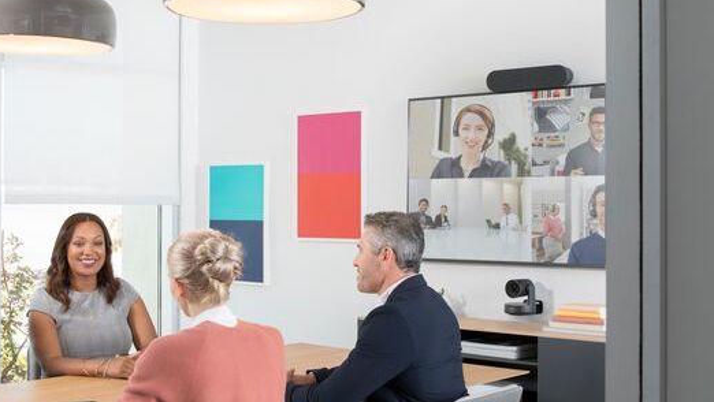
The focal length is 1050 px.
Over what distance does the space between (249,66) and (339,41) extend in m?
0.77

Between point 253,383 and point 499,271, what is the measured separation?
110 inches

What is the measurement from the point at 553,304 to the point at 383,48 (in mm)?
1758

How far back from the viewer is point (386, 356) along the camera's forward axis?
327 cm

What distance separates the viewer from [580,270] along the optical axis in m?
5.11

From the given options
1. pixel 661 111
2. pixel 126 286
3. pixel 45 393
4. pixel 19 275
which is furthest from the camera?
pixel 19 275

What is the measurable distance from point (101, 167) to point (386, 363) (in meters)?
3.75

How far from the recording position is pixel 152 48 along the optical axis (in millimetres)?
6841

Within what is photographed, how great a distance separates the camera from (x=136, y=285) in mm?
6913

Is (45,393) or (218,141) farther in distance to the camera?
(218,141)

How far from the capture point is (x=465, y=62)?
5616mm

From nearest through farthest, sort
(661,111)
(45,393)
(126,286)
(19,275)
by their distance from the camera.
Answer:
(661,111)
(45,393)
(126,286)
(19,275)

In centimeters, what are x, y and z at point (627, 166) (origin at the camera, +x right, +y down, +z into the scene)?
(33, -4, 131)

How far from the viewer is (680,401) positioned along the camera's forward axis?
4.11ft

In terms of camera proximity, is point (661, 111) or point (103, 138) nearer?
point (661, 111)

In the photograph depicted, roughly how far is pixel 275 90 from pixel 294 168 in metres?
0.51

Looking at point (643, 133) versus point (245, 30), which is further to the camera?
point (245, 30)

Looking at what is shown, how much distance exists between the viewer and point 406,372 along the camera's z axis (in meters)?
3.31

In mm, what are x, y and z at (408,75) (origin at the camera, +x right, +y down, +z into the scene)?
(280, -685, 5838)

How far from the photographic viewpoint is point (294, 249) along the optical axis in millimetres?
6396

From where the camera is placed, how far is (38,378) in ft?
14.0

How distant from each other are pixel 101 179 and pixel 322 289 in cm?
155

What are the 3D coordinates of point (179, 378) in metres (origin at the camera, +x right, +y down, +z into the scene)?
(-0.46, 0.46, 2.70)
